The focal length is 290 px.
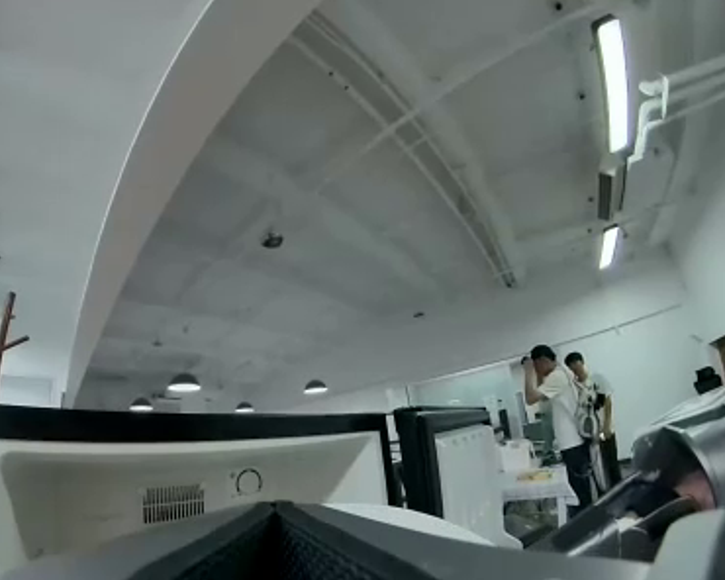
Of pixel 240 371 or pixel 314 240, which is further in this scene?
pixel 240 371

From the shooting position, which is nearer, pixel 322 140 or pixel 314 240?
pixel 322 140

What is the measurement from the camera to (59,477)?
6.57 inches

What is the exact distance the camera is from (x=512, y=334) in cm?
515.5

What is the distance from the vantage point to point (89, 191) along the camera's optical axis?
6.523ft

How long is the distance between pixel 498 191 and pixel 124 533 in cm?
387.8

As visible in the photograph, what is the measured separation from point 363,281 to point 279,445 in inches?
171.15

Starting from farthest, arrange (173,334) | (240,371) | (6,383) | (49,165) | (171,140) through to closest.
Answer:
1. (240,371)
2. (173,334)
3. (6,383)
4. (49,165)
5. (171,140)

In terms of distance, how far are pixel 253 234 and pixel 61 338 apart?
3.603m

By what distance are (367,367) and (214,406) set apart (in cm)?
330.1

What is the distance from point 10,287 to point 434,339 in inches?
268.24

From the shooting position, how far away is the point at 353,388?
5.507 m

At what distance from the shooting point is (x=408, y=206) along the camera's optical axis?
347.4 cm

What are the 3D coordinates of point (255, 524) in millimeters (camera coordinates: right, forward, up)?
(-30, 71, -74)

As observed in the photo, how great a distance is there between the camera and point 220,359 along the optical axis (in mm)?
5010

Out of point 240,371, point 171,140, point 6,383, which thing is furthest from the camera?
point 240,371

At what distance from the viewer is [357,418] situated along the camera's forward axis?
31.4 cm

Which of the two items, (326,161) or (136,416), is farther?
(326,161)

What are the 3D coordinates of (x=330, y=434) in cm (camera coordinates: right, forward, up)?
(-2.7, 27.3, -14.3)

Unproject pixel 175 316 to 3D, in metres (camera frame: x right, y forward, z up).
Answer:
(-2.769, 3.845, -0.298)

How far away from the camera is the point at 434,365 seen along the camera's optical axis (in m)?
5.396

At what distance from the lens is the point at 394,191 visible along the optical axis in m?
3.242

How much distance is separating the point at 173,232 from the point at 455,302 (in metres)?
4.785
